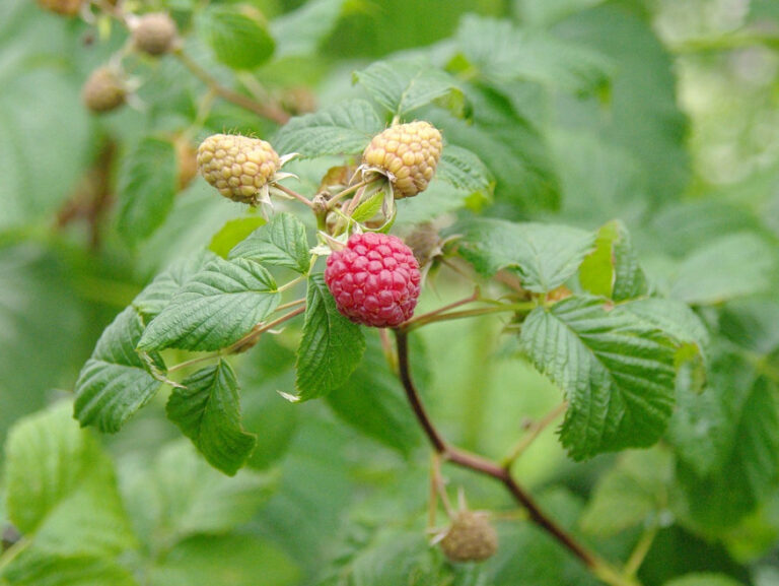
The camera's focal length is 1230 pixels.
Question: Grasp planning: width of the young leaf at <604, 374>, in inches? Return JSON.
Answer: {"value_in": 1.3}

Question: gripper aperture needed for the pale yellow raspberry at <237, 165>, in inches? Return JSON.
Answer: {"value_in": 0.5}

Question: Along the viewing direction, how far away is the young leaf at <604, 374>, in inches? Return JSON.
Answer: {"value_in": 9.4}

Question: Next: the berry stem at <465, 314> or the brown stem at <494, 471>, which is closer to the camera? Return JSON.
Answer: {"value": "berry stem"}

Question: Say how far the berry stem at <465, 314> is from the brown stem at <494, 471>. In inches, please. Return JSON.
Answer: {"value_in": 2.2}

